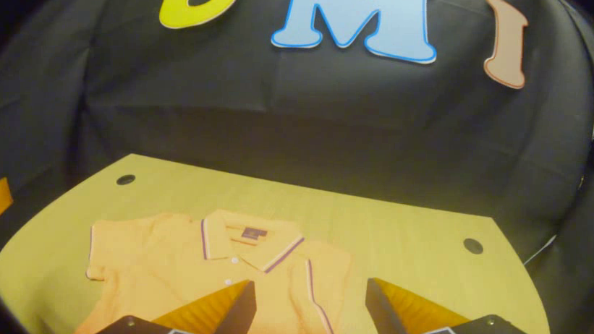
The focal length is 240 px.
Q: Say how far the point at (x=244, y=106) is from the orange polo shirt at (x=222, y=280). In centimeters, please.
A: 41 cm
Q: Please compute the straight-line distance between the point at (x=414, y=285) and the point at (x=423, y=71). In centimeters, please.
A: 47 cm
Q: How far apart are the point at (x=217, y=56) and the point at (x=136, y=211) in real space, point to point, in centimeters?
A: 44 cm
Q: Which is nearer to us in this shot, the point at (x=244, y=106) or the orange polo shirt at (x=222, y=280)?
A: the orange polo shirt at (x=222, y=280)
